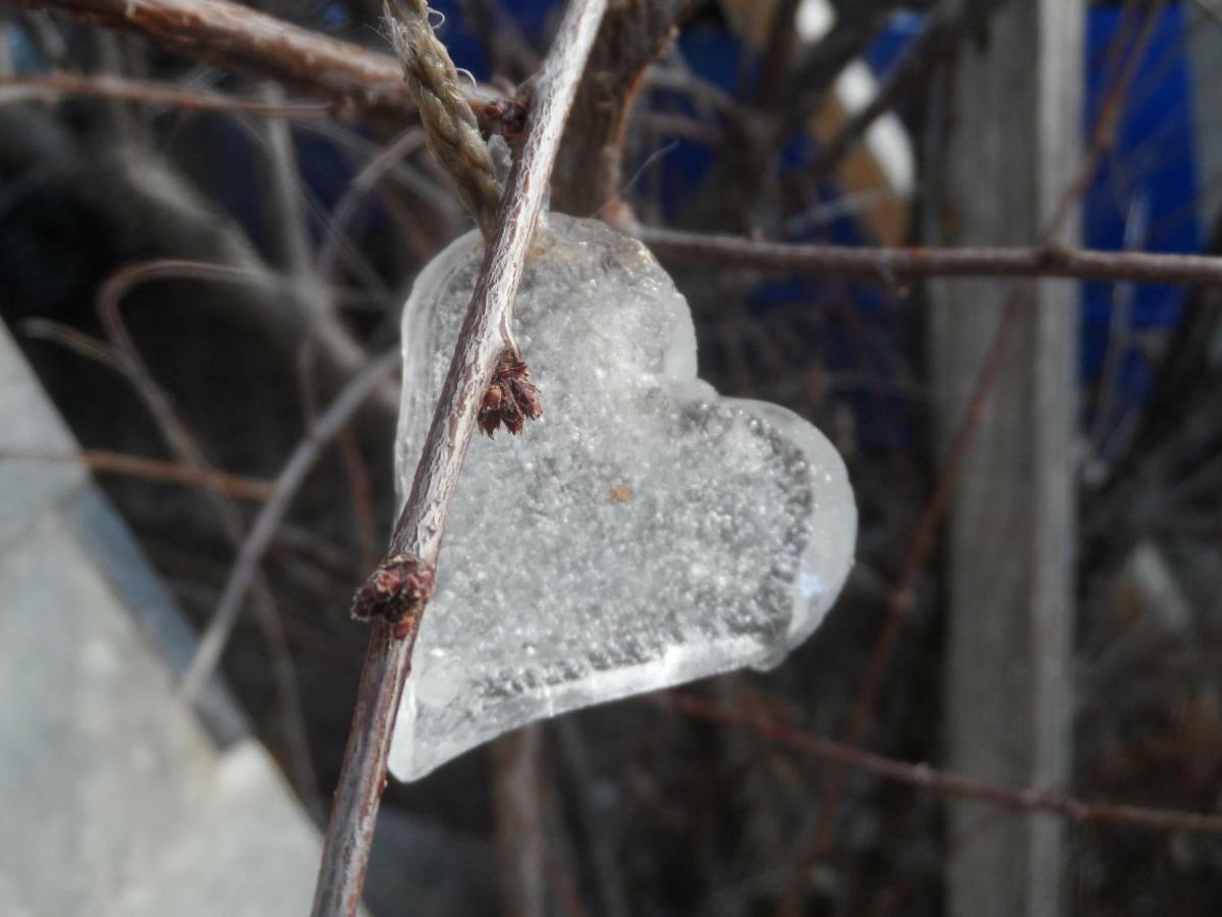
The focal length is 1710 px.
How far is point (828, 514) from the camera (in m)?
0.161
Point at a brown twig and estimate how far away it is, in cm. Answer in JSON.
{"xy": [215, 493], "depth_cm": 28.2}
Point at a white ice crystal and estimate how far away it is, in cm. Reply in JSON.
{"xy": [605, 503], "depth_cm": 15.7}
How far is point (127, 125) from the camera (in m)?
0.299
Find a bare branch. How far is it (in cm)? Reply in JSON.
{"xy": [275, 516], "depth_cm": 25.1}
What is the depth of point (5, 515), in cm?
25.2
